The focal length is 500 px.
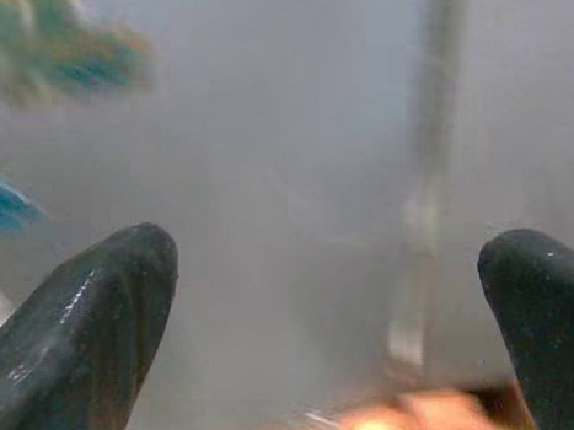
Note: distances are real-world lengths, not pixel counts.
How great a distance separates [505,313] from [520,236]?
0.048 feet

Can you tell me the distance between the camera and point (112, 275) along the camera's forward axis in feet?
0.243

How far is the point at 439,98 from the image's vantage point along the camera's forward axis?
0.437 meters

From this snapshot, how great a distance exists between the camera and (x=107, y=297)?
2.78 inches

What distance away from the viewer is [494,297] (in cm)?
9.6

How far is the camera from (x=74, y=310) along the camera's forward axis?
0.065 m

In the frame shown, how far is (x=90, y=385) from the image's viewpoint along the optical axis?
0.064 metres

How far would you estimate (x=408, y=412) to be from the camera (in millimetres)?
790

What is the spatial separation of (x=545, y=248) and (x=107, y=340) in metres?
0.072

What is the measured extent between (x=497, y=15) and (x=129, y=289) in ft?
1.346

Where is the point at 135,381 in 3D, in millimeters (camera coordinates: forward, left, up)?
(81, 25, -27)

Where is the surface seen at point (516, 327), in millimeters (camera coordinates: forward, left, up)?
(88, -41, -20)

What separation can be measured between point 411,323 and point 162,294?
1.915 ft

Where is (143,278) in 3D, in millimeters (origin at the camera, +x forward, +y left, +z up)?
(83, 24, -11)

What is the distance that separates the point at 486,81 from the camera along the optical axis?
432 mm

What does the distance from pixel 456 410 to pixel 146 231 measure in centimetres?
82.7

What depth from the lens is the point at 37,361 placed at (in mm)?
58
